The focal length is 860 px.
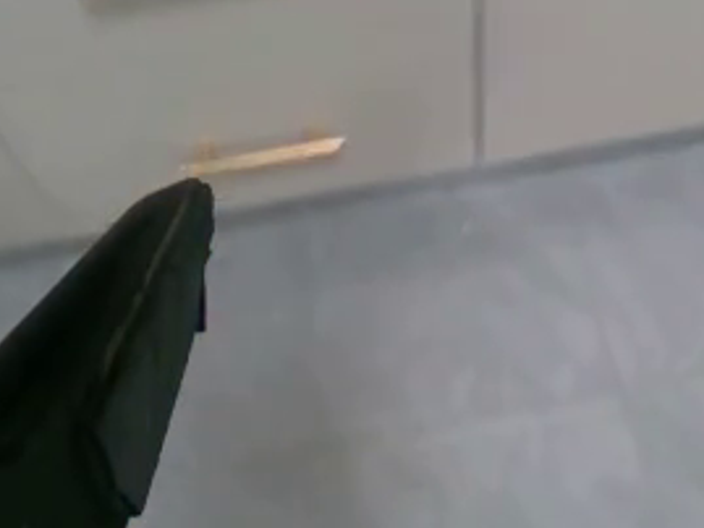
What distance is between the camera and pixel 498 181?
984 millimetres

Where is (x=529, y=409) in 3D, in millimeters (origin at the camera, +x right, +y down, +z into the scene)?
(185, 150, 878)

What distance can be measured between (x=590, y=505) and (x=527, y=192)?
1.163 ft

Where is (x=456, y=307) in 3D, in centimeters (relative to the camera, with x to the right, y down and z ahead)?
(11.5, 4.6, 93.2)

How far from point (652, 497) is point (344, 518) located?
30.5 centimetres

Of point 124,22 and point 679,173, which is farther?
point 679,173

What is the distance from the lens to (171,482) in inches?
35.18

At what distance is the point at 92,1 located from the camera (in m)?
0.67

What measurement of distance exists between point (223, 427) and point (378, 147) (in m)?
0.33

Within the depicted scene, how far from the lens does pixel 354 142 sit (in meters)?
0.87

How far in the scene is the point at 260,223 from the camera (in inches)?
39.36

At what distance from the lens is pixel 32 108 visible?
768 millimetres

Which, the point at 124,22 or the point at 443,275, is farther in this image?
the point at 443,275

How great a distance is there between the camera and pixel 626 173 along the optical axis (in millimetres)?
970

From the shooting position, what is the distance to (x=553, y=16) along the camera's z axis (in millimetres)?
767

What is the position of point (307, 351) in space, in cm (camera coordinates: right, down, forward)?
(-4.4, 9.2, 93.2)

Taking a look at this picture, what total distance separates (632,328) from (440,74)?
34.4 cm

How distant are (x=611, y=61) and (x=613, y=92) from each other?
53 mm

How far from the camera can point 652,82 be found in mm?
869

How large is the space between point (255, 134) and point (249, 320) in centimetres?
21.9
